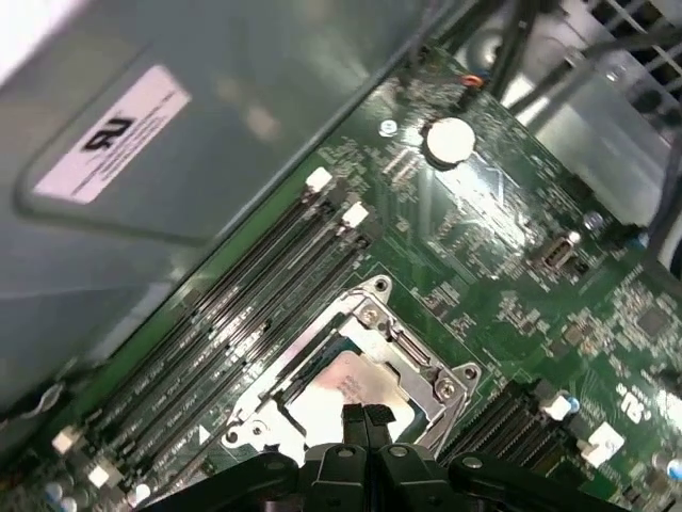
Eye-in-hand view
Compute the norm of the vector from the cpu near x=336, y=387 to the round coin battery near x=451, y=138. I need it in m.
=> Approx. 0.12 meters
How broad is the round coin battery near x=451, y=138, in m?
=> Approx. 0.02 meters
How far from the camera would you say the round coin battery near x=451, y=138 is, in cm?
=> Approx. 18 centimeters
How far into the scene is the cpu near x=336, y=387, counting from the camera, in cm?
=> Approx. 18 centimeters
